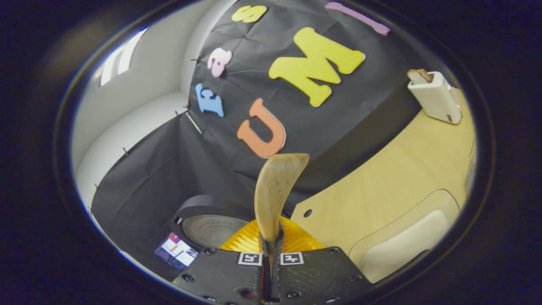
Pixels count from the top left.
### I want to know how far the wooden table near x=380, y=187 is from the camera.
around 34.7 centimeters

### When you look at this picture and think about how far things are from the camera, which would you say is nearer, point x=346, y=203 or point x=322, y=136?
point x=346, y=203

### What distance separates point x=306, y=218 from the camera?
around 62.5 centimeters

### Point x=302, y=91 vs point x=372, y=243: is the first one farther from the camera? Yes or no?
yes

